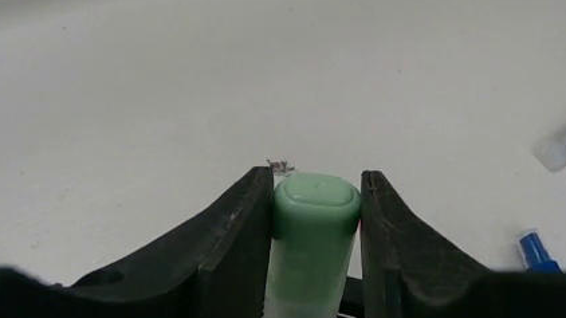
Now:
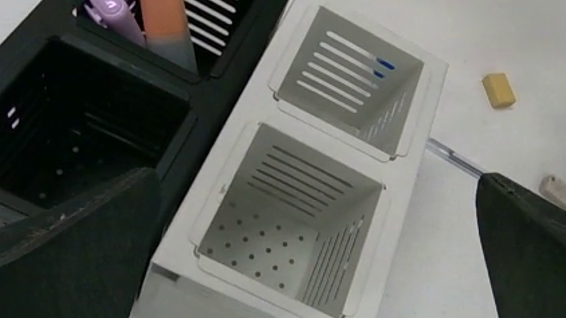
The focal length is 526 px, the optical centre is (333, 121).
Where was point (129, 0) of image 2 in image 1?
out of view
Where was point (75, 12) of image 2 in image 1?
out of view
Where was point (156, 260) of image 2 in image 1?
out of view
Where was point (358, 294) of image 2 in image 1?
out of view
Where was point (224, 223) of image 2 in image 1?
out of view
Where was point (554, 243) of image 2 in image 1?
on the gripper
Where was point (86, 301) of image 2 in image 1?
on the gripper
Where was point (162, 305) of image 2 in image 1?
out of view
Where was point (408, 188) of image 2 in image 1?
out of view
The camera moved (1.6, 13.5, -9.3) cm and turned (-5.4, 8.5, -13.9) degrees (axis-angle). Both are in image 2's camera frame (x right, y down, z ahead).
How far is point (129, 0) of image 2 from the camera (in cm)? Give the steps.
Same point in image 1: out of view, so can't triangulate
Depth ≈ 30.2 cm
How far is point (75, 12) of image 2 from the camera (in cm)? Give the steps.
Same point in image 1: out of view, so can't triangulate
Depth ≈ 25.9 cm
